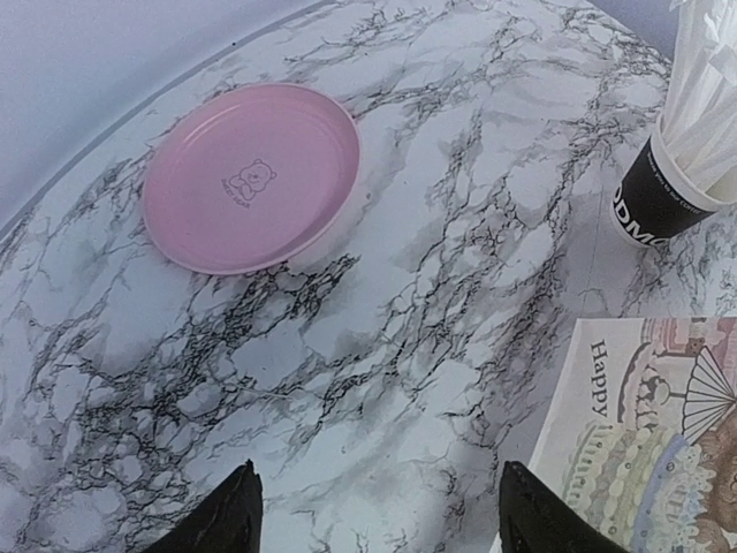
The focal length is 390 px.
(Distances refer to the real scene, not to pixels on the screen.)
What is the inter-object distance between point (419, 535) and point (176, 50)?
1.831 ft

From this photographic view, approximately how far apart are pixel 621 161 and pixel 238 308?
1.266ft

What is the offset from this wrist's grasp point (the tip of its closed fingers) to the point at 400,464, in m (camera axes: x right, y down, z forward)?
(0.016, 0.072, 0.157)

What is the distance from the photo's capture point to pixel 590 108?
13.88 inches

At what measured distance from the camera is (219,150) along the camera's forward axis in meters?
0.332

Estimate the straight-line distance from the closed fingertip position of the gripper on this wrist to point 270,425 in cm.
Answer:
19.1

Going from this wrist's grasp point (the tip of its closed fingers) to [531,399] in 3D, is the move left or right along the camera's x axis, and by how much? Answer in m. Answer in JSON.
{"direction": "right", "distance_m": 0.113}

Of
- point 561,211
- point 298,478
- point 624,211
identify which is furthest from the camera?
point 561,211

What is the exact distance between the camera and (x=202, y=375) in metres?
0.273

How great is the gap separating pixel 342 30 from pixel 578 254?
1.197ft

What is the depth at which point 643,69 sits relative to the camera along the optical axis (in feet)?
1.257

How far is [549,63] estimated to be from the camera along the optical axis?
1.236 ft

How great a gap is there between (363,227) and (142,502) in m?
0.291

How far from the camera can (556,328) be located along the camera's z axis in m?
0.277

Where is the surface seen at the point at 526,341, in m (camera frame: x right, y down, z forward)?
(0.114, 0.043, 0.276)

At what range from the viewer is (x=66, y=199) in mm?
336

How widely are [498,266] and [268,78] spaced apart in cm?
30.8

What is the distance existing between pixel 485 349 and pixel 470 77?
0.283 metres

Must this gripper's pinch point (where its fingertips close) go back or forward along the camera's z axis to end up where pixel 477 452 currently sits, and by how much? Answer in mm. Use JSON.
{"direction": "forward", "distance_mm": 158}

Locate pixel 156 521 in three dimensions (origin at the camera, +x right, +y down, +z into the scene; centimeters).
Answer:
(-17.4, 18.7, 23.4)

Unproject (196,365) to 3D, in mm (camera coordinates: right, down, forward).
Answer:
(-139, 63, 276)

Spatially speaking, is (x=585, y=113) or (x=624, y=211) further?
(x=585, y=113)

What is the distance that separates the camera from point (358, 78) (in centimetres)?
36.7

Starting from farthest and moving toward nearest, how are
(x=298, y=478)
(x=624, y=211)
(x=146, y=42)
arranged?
1. (x=146, y=42)
2. (x=624, y=211)
3. (x=298, y=478)

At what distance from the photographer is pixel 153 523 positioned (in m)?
0.234

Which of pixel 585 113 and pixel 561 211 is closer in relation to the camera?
pixel 561 211

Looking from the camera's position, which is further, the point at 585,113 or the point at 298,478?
the point at 585,113
